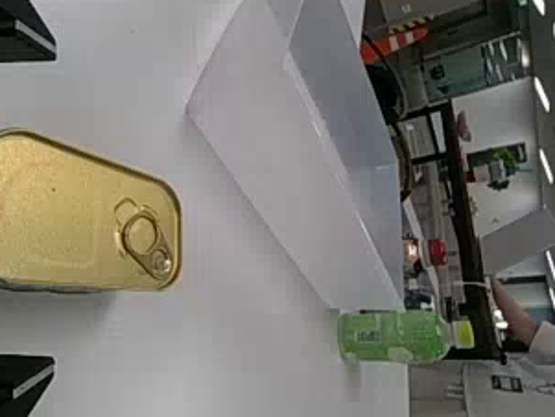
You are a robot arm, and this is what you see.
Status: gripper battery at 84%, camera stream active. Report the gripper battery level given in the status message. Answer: 84%
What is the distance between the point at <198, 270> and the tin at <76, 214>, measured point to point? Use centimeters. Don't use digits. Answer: fifteen centimetres
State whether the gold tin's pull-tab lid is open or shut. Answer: The lid is shut, with its pull ring still in place.
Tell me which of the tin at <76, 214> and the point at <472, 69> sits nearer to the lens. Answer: the tin at <76, 214>
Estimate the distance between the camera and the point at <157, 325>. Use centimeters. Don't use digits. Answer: twenty-five centimetres
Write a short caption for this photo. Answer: A gold tin, a translucent bin and a green bottle sit on a white table in a cluttered room.
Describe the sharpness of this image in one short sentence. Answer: The image is somewhat soft and grainy, with little fine detail in the background.
